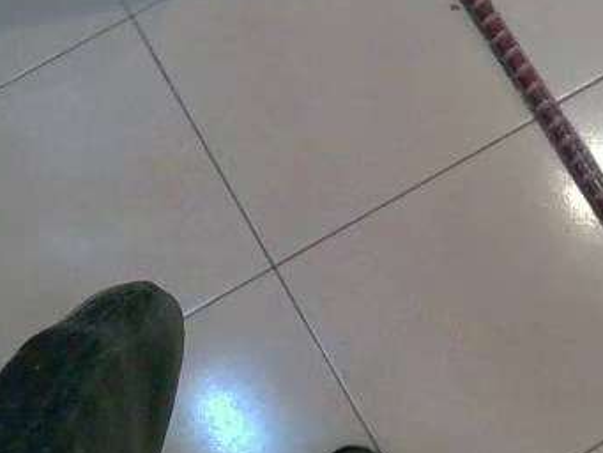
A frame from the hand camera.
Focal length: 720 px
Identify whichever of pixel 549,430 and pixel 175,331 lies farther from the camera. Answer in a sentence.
That would be pixel 549,430.
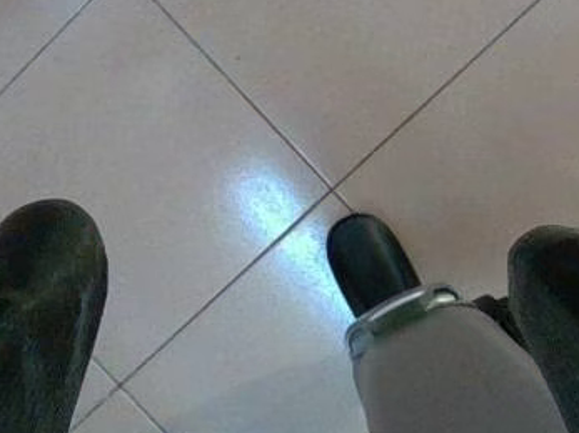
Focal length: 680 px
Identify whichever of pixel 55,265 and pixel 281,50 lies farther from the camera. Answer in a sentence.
That would be pixel 281,50.
